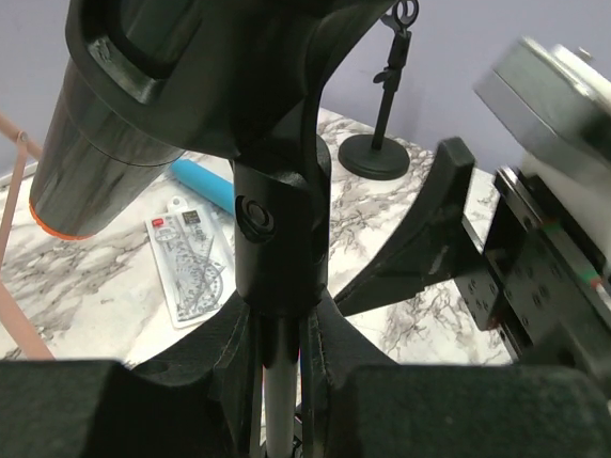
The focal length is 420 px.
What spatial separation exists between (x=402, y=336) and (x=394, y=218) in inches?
7.41

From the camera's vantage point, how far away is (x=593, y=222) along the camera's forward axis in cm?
14.8

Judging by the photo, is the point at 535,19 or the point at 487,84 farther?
the point at 535,19

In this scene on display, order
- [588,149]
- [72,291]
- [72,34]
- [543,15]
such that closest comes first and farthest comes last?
[72,34], [588,149], [72,291], [543,15]

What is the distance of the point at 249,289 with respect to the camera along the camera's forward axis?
0.103 metres

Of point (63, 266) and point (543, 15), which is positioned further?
point (543, 15)

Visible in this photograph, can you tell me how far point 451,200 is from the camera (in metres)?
0.205

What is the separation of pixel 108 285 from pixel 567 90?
0.429 meters

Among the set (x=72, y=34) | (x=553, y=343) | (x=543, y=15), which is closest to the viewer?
(x=72, y=34)

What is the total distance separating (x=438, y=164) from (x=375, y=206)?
1.233 ft

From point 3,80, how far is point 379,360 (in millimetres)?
615

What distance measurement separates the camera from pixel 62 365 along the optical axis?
33mm

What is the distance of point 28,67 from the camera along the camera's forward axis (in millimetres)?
527

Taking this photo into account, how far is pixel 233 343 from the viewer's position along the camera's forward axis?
0.283 ft

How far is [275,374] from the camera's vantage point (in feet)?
0.383

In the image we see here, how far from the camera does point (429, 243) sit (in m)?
0.226

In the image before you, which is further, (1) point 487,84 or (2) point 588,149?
(1) point 487,84

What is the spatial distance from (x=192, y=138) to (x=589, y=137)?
0.112 m

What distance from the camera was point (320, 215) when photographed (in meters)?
0.089

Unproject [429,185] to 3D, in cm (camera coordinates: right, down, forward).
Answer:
(6.3, -2.2, 21.1)

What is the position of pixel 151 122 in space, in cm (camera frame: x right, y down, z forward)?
(-2.8, -2.0, 7.7)

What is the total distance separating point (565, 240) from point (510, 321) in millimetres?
77

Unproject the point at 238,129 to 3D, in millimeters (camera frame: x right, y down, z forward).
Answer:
(-12, -18, 77)
